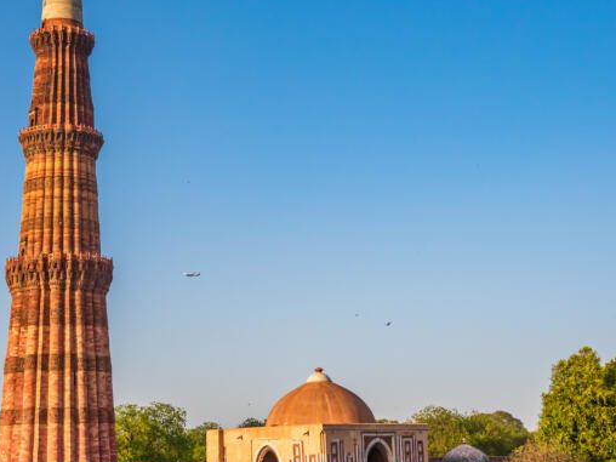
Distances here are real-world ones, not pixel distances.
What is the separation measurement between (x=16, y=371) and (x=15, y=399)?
1.25 metres

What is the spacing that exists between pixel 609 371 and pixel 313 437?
51.6ft

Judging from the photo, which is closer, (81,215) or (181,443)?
(81,215)

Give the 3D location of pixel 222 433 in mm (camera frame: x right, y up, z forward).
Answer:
(-4451, -10521, 52745)

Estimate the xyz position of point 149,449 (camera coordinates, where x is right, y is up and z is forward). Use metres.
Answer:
(-11.64, -16.04, 74.50)

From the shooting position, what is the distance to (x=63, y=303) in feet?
152

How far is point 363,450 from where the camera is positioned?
4930 centimetres

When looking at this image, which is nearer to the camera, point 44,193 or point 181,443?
point 44,193

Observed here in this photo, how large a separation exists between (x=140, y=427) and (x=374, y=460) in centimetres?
2790

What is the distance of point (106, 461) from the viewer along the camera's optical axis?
46.3 metres

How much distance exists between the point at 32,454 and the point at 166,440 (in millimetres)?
32323

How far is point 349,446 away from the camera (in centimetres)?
4862

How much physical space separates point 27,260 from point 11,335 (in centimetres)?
357

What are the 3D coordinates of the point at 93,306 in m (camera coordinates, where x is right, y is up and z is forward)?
(-10.04, -3.53, 47.33)

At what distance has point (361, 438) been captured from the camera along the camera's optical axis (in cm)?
4935

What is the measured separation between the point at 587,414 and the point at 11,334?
2824 cm

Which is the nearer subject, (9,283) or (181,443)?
(9,283)

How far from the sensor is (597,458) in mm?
50329

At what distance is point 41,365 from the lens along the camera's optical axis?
4584cm

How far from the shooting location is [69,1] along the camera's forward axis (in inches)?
1985

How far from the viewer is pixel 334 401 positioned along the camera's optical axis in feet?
172
